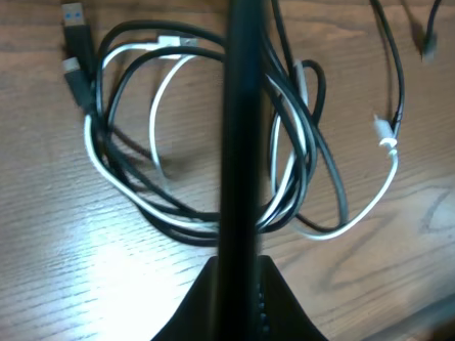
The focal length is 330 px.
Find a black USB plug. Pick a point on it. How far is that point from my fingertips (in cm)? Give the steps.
Where the fingertips would meet: at (236, 274), depth: about 9.5 cm
Black USB plug: at (79, 43), depth: about 20.0 cm
Forward = object depth - fingertip depth = 20.0 - 9.5 = 10.5 cm
Right of the fingertips: about -9.6 cm
Down from the fingertips: about -10.3 cm
Distance = sqrt(forward^2 + right^2 + down^2) = sqrt(10.5^2 + (-9.6)^2 + (-10.3)^2) = 17.6 cm
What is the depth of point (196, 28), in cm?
22.9
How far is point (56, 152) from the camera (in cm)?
20.9
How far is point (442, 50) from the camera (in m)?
0.33
